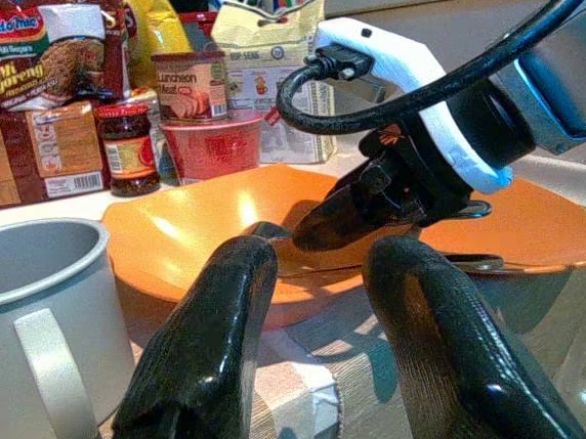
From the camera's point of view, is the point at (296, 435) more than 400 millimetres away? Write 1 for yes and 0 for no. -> 0
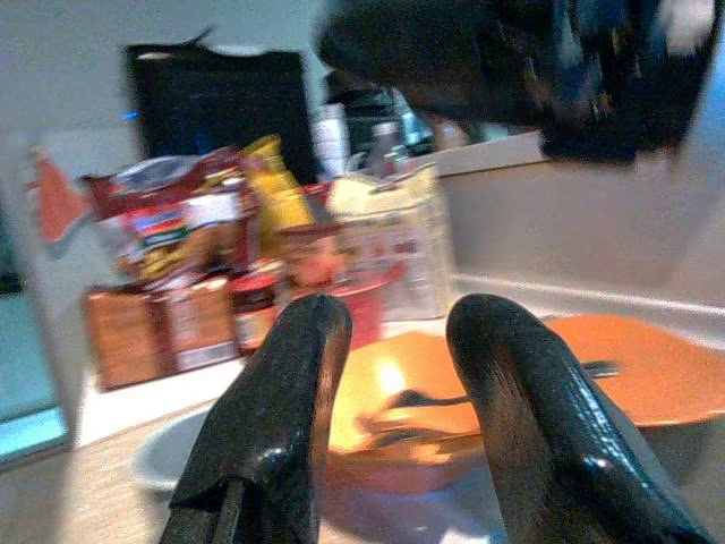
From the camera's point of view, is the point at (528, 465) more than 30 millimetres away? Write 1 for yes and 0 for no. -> 1
